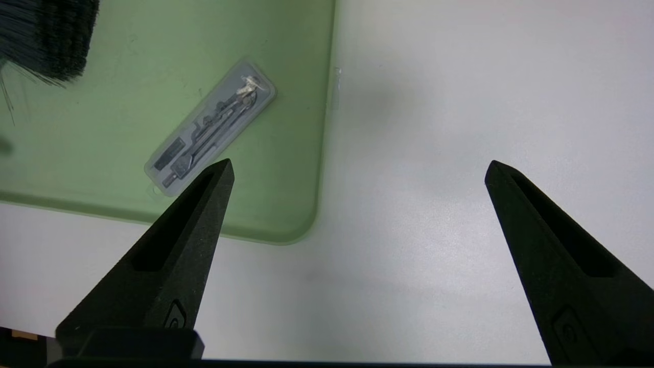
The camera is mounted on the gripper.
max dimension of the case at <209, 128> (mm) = 125
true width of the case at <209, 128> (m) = 0.038
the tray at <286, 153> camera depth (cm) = 26.2
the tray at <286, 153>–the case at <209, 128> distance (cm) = 6.2
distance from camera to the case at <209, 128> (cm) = 25.6
